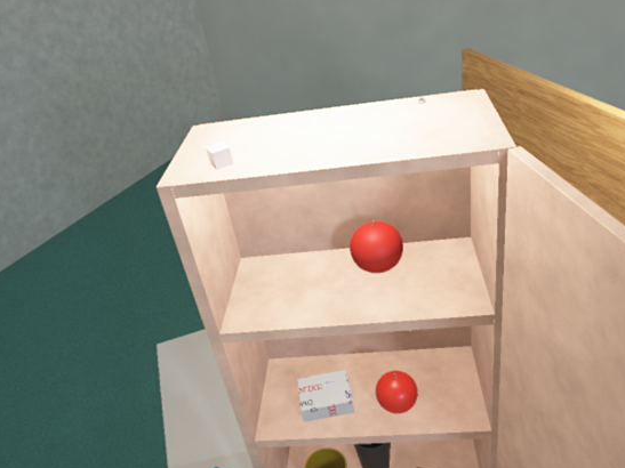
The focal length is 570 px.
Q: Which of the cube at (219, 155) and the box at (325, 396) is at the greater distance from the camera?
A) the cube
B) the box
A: B)
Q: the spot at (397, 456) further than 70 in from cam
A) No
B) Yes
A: A)
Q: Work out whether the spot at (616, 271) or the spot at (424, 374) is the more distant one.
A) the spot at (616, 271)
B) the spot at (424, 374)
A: B)
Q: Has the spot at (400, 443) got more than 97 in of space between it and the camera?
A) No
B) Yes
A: A)
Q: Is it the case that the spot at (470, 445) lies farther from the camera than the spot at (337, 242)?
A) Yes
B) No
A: A)
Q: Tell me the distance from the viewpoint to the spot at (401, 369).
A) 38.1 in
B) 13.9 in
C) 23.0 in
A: A)
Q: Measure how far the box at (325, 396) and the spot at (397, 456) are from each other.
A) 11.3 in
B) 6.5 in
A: A)
